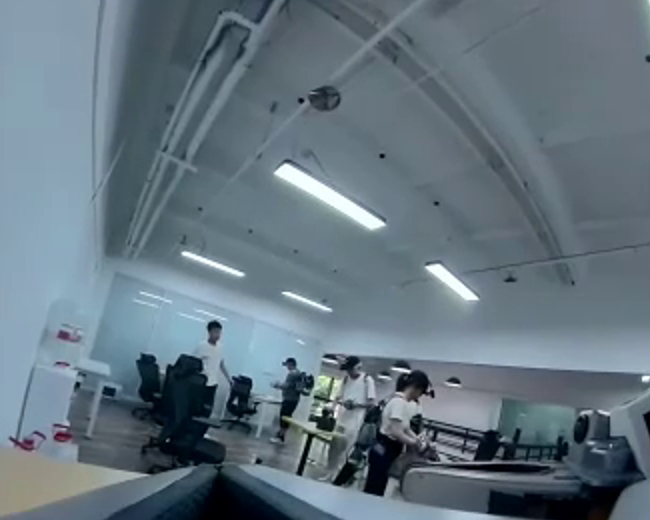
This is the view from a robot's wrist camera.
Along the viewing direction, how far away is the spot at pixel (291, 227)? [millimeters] 4762 mm.
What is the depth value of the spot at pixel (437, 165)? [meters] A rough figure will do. 3.09 m.
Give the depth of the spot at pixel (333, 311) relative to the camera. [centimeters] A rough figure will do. 542 cm.
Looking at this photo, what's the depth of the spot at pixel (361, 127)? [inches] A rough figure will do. 111 in.
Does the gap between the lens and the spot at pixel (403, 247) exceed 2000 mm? Yes.
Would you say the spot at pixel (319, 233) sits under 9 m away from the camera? Yes.
